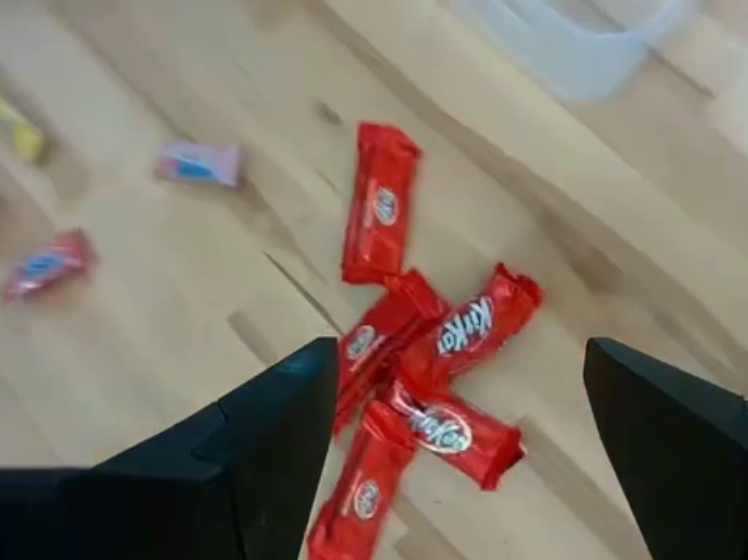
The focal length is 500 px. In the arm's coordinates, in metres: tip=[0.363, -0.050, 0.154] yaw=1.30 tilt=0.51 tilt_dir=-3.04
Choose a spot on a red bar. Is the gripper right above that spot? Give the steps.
Red bar: pixel (463, 327)
Where the gripper would land: (509, 352)
Error right in the image ≈ -0.021 m
Error up in the image ≈ 0.012 m
Image right, in the arm's axes = (cos(yaw), sin(yaw)) = (cos(1.30), sin(1.30)) = (0.267, 0.964)
Image up, in the arm's axes = (-sin(yaw), cos(yaw)) = (-0.964, 0.267)
Move = error right × image right + error up × image up = -0.021 × (0.267, 0.964) + 0.012 × (-0.964, 0.267) = (-0.017, -0.017) m
Target = tip + move = (0.363, -0.050) + (-0.017, -0.017) = (0.346, -0.067) m
Distance to move = √((-0.017)² + (-0.017)²) = 0.024 m
Lined up (within 0.02 m)? 0.024 ≥ 0.02, so no
